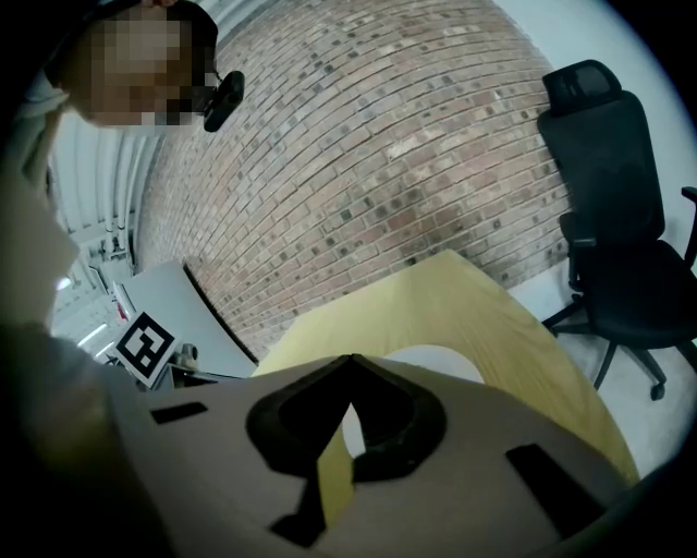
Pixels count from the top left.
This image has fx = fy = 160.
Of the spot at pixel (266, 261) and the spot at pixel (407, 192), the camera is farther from the spot at pixel (266, 261).
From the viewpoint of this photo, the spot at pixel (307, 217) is 0.687m away.
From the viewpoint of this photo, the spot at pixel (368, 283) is 0.747m away.
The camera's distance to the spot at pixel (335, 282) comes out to 0.784m.
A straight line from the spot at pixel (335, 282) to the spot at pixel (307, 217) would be 0.329m long.
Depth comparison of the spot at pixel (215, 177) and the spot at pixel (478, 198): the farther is the spot at pixel (215, 177).
